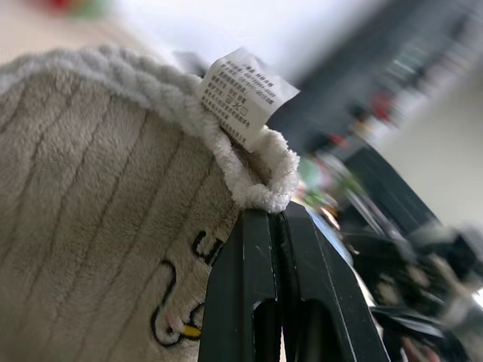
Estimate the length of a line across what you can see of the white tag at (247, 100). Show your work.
True span ≈ 2.4 cm
Opposite edges: (208, 69), (269, 117)
Span in pixels = √((269 − 208)² + (117 − 69)²) = 78 px
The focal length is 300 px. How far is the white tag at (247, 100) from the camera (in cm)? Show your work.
Depth = focal length × true span ÷ span in pixels = 300 × 2.4 ÷ 78 = 9.2 cm
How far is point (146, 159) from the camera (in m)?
0.098
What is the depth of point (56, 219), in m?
0.103
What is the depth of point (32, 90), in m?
0.092
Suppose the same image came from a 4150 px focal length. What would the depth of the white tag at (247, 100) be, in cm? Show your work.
Depth = focal length × true span ÷ span in pixels = 4150 × 2.4 ÷ 78 = 127.7 cm
